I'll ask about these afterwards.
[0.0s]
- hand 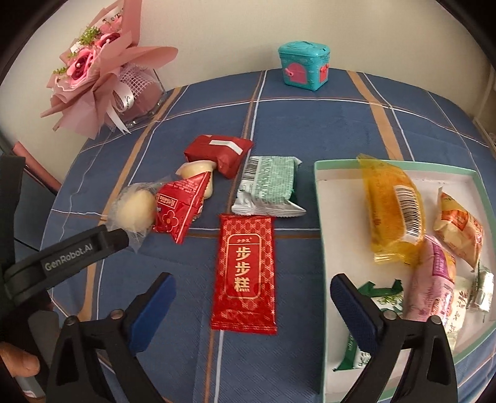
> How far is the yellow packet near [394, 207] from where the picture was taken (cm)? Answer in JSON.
{"value_cm": 12.3}
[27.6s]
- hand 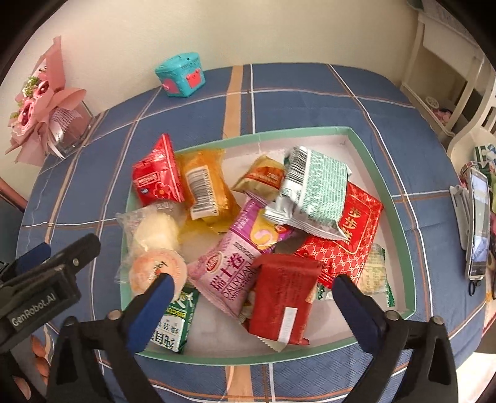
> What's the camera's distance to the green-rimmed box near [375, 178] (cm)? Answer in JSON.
{"value_cm": 18.1}
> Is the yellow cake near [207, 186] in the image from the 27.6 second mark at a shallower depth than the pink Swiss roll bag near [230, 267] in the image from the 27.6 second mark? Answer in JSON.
{"value": false}
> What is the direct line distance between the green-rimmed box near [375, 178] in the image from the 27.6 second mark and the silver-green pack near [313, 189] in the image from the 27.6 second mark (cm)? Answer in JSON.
{"value_cm": 11.2}
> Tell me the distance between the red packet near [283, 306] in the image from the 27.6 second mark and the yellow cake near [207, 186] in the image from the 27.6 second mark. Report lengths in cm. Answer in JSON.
{"value_cm": 11.8}
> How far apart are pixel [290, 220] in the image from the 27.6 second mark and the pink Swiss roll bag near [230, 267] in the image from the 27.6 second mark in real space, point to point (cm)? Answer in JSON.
{"value_cm": 5.9}
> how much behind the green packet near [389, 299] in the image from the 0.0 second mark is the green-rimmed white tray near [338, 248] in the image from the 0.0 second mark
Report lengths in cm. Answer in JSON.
{"value_cm": 5.2}
